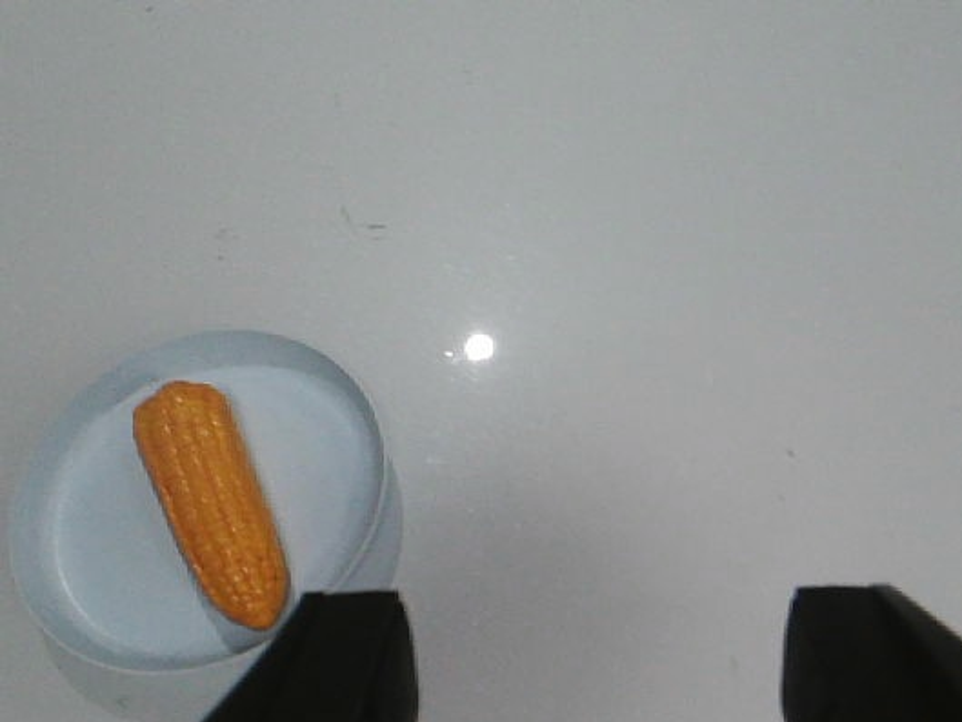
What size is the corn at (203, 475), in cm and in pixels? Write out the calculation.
Physical size ≈ 13.0 cm
Edges: (165, 384), (267, 628)
Apparent size = sqrt((267 - 165)^2 + (628 - 384)^2) = 264 px
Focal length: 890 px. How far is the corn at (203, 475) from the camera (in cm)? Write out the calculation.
Distance = focal length * physical size / apparent size = 890 * 13.0 / 264 = 43.8 cm
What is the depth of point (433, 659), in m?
0.426
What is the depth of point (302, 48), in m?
0.604
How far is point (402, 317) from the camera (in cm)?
51.1
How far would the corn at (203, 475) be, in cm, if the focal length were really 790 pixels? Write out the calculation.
Distance = focal length * physical size / apparent size = 790 * 13.0 / 264 = 38.9 cm
